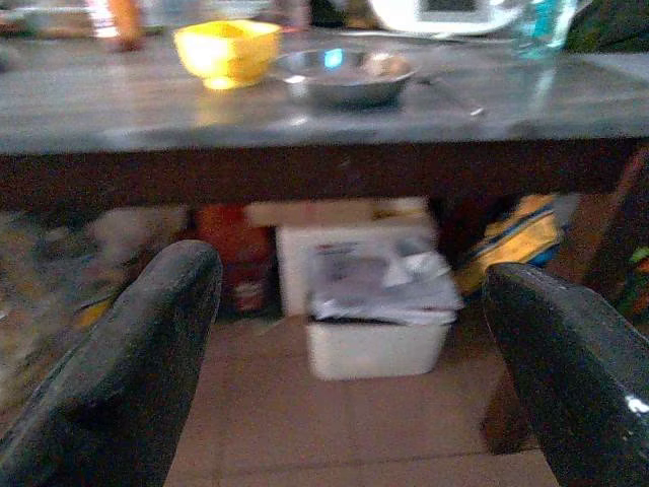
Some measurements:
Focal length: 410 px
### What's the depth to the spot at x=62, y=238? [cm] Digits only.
89.7

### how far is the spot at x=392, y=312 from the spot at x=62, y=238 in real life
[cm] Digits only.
73.8

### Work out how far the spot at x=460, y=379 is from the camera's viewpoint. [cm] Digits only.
96.8

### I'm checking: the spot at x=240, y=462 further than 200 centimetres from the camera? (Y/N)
N.

